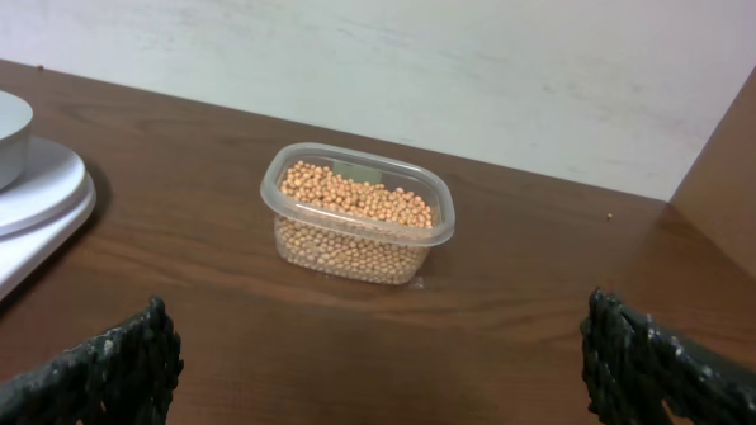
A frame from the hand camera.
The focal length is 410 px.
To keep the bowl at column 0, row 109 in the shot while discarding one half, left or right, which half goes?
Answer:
right
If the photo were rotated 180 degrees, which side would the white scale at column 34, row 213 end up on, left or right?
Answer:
right
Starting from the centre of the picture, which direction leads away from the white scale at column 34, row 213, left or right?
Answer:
right
